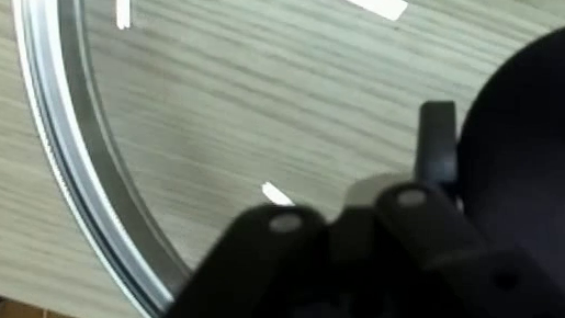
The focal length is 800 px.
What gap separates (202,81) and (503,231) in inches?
5.37

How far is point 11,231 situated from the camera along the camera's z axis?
295mm

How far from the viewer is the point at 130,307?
30.0 cm

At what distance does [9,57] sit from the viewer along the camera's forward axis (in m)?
0.265

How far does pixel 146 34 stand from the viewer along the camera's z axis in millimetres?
252

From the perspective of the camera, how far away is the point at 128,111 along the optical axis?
26.5 cm

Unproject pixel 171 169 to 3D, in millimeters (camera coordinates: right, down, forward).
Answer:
(-34, 3, 271)

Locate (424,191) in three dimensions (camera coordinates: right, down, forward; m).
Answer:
(0.022, 0.005, 0.122)

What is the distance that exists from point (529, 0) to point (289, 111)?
0.268 ft

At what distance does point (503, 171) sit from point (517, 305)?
54 mm

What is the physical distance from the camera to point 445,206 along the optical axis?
4.59 inches

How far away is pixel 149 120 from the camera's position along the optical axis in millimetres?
265

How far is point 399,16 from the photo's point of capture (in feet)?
0.762

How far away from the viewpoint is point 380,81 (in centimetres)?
24.3

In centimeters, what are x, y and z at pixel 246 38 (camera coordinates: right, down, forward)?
(-1.1, -3.6, 24.5)
